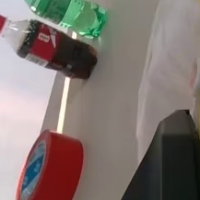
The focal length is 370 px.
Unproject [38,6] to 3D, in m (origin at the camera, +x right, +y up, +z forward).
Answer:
(-0.089, 0.139, 0.552)

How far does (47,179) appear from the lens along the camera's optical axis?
0.436 meters

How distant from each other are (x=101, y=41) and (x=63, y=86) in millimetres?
140

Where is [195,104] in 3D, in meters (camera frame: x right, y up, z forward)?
(0.023, -0.001, 0.086)

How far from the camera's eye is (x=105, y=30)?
571mm

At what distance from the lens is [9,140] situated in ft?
2.806

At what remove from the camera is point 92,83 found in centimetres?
53.3

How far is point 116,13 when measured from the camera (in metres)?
0.554

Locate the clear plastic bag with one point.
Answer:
(175,22)

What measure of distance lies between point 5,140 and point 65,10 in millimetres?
400

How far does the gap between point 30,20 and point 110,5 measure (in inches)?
5.61

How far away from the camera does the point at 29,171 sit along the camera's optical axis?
0.505m

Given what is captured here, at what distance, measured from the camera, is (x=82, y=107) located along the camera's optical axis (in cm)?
53.4

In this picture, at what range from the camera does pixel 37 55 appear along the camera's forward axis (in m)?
0.522
